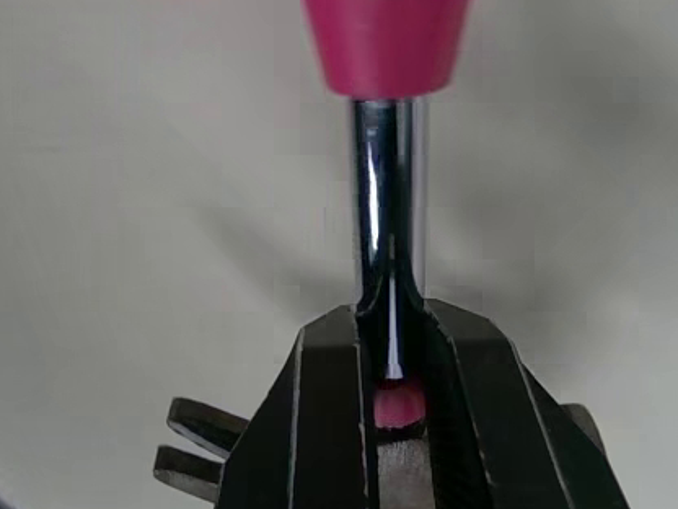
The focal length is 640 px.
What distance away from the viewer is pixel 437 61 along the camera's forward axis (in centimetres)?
7.3

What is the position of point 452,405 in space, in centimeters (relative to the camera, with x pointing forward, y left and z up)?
(7.1, -1.2, -1.7)

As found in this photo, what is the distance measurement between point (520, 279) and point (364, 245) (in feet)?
0.16

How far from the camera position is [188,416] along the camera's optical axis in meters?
0.11

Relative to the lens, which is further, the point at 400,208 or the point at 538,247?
the point at 538,247

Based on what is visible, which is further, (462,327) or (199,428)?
(199,428)

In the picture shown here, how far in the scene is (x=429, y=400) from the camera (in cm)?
9.0

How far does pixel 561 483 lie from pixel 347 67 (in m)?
0.05

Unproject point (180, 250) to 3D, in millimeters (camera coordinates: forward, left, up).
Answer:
(142, 36, 1)

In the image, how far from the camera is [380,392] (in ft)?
0.31

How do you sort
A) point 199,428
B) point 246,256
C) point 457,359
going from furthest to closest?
point 246,256 > point 199,428 > point 457,359

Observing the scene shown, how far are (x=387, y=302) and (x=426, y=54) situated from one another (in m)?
0.04

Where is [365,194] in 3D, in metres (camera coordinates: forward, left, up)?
(0.086, -0.003, 0.008)

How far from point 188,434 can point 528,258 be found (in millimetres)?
72

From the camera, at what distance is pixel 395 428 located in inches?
3.67

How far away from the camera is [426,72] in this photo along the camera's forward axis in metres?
0.07

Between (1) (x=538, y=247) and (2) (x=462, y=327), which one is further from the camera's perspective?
(1) (x=538, y=247)

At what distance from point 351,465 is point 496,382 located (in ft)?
0.07

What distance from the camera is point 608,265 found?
0.404 ft

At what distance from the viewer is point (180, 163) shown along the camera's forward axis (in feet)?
0.46

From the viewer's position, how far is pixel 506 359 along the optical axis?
0.07m

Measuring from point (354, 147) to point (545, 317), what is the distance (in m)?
0.06

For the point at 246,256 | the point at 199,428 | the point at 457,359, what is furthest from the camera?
the point at 246,256
